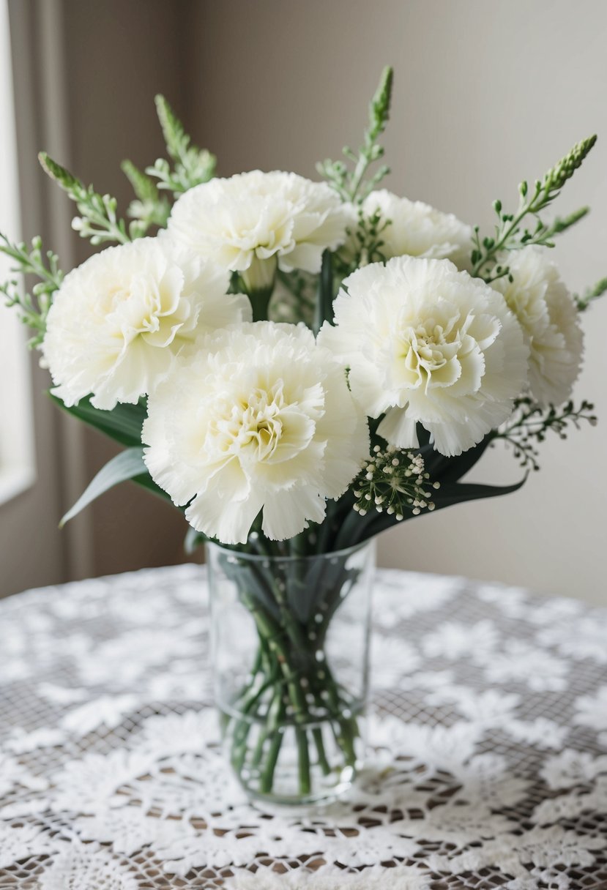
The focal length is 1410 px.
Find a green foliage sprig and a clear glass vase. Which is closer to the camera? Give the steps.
Green foliage sprig: pixel (529, 209), depth: about 63.4 cm
Clear glass vase: pixel (292, 668), depth: about 74.5 cm
Compare the depths: 63.4 < 74.5
Closer: green foliage sprig
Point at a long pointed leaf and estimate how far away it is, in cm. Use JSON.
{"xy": [440, 503], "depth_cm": 70.5}
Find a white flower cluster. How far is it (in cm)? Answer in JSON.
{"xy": [293, 380], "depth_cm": 59.6}
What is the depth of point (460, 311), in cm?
60.3
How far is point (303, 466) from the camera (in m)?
0.589
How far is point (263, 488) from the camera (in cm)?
58.7
